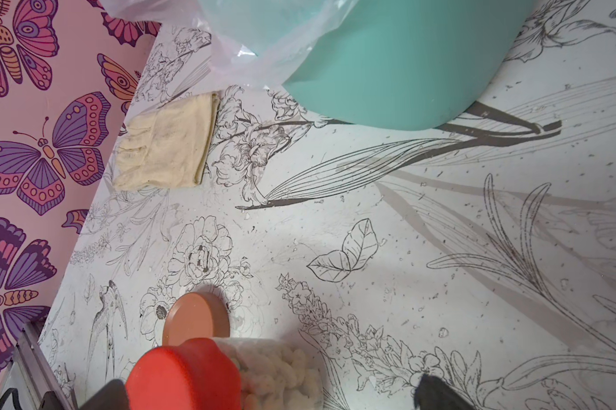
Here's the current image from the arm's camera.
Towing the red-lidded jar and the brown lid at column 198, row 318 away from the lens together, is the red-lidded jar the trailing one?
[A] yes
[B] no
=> A
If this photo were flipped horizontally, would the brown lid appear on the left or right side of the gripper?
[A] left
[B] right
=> B
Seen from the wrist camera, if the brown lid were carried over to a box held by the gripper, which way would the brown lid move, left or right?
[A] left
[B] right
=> B
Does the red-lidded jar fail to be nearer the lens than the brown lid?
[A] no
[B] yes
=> A
